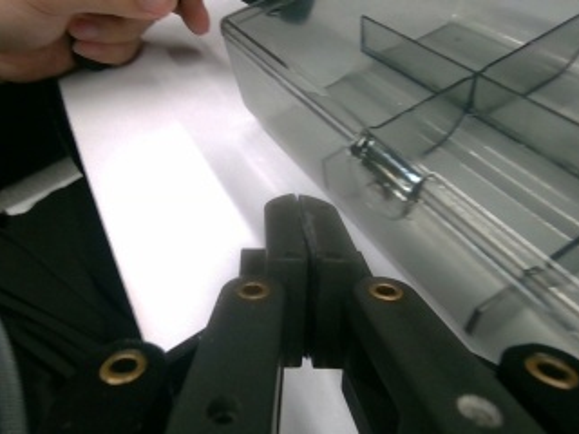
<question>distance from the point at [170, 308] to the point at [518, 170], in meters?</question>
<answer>~0.127 m</answer>
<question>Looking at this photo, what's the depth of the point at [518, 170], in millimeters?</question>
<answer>~139 mm</answer>
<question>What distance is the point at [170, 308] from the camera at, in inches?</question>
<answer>~5.0 in</answer>
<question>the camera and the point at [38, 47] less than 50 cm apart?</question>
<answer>Yes</answer>
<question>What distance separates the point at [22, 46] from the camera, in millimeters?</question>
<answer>~199 mm</answer>
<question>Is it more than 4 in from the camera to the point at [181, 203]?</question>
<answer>Yes</answer>
